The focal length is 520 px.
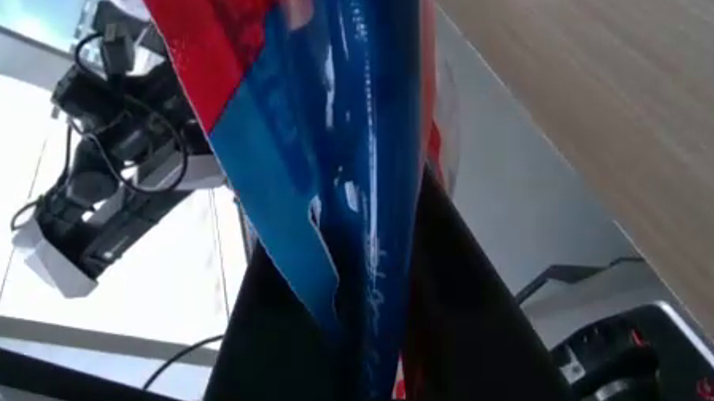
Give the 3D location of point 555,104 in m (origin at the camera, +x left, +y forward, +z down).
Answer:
(-0.155, 0.424, -0.076)

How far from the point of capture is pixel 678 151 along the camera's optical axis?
34.5 centimetres

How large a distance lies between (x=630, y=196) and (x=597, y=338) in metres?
0.633

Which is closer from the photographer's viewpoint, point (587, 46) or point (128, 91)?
point (587, 46)

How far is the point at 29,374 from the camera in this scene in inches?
13.49

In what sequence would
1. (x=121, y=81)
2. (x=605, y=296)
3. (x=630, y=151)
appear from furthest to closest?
(x=605, y=296) → (x=121, y=81) → (x=630, y=151)

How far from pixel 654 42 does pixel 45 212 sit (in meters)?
0.654

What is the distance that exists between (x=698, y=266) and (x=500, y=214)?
1068 millimetres

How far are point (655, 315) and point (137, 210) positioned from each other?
74.9 cm

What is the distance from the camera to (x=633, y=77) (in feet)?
1.248

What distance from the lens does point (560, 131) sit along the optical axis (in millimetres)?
414

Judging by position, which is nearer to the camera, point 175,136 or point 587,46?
point 587,46

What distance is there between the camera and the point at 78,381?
0.373 meters

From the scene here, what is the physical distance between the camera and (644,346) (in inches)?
32.72

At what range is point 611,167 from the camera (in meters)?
0.376

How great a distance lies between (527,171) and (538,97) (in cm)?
94.0

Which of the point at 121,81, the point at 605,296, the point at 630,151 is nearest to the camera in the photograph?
the point at 630,151

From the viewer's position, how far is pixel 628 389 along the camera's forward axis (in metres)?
0.853

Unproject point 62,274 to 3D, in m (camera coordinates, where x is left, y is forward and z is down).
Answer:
(0.387, 0.648, 0.098)

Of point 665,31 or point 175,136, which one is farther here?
point 175,136

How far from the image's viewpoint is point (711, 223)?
1.053ft

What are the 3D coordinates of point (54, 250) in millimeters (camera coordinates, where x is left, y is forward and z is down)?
(390, 634, 65)

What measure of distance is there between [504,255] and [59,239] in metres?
1.020
